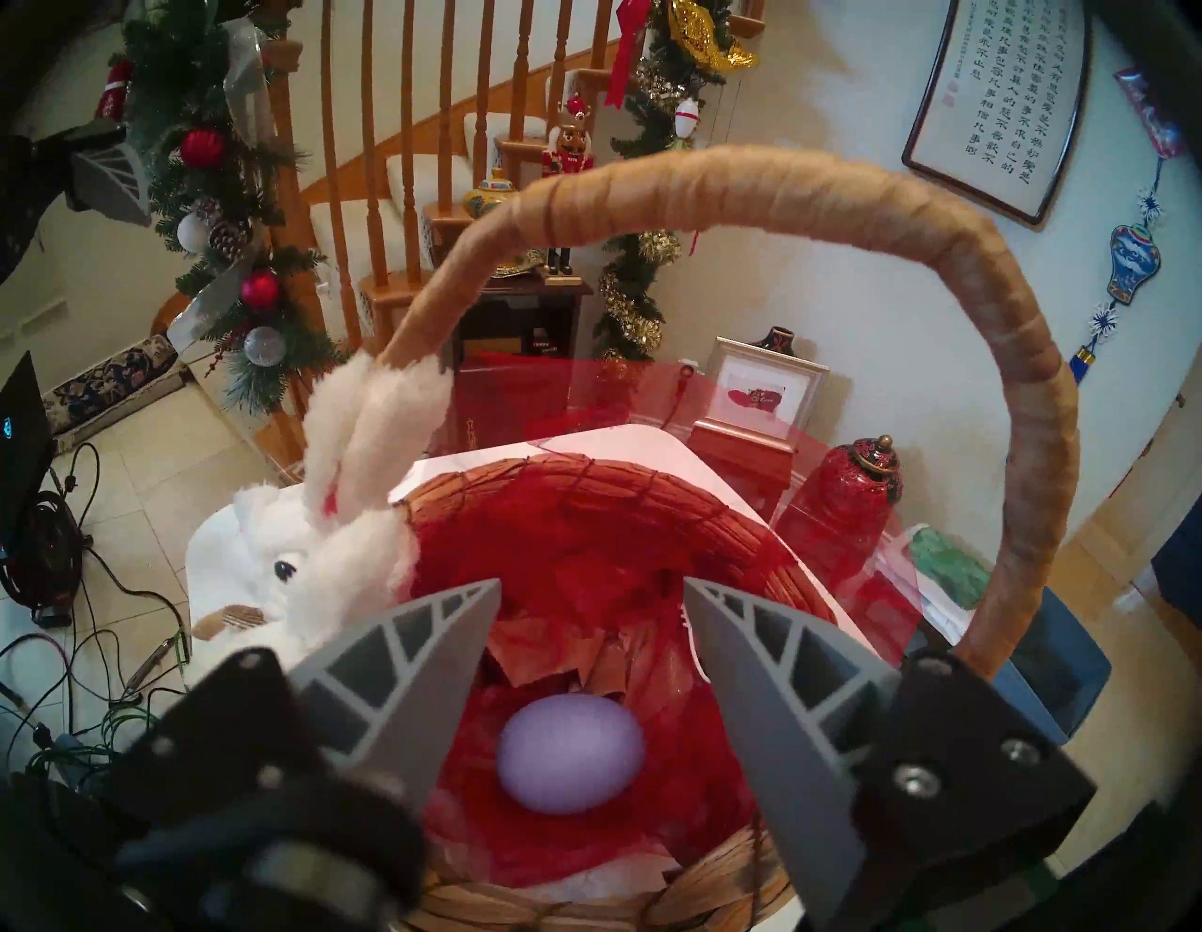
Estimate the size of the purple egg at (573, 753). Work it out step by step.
Physical size: about 5.1 cm
Opposite edges: (496, 762), (643, 745)
Apparent size = sqrt((643 - 496)^2 + (762 - 745)^2) = 148 px
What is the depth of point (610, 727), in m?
0.150
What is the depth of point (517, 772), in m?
0.143
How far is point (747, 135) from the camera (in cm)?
109.0
